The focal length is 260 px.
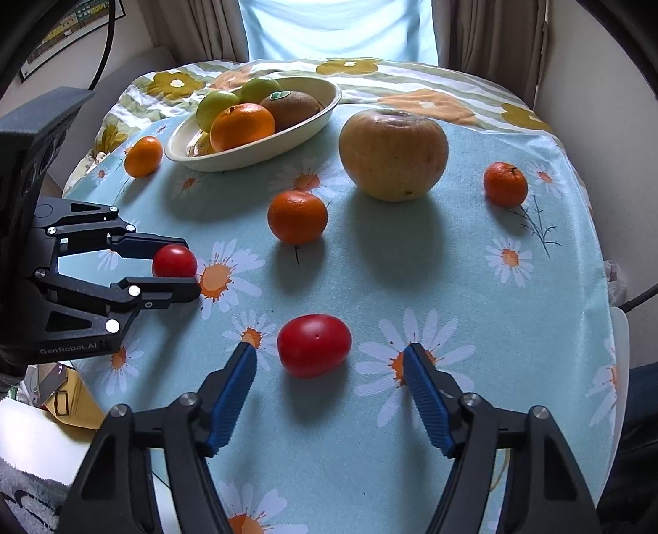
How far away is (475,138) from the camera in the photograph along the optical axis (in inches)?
8.61

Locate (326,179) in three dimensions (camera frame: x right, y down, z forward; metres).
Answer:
(-0.002, -0.070, 0.197)

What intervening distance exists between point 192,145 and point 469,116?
69.6cm

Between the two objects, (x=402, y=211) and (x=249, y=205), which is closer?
(x=402, y=211)

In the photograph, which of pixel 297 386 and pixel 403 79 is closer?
pixel 297 386

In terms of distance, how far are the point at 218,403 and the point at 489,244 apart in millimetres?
175

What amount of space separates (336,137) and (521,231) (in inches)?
7.28

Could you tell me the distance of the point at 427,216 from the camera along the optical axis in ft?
0.549

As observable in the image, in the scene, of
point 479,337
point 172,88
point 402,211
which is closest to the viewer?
point 479,337

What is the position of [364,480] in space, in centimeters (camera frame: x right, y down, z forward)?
(1.7, 10.0, 9.1)

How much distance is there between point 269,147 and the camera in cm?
19.1

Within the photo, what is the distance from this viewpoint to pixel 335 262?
0.156 m

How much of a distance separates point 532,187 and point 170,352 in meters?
0.321

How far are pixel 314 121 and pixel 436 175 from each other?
0.113 metres

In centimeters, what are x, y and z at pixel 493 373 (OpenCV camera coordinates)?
(8.9, 5.5, 10.9)

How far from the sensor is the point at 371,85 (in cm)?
70.6

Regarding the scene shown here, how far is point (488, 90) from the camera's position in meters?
0.696

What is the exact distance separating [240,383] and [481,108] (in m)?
0.920

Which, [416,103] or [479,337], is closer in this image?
[479,337]

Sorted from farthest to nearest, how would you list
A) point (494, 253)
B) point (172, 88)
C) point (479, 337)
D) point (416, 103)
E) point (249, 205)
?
point (172, 88) → point (416, 103) → point (249, 205) → point (494, 253) → point (479, 337)

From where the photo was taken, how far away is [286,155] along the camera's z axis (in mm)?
222

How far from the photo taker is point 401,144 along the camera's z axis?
12.9 cm

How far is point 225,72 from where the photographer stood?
1004 millimetres
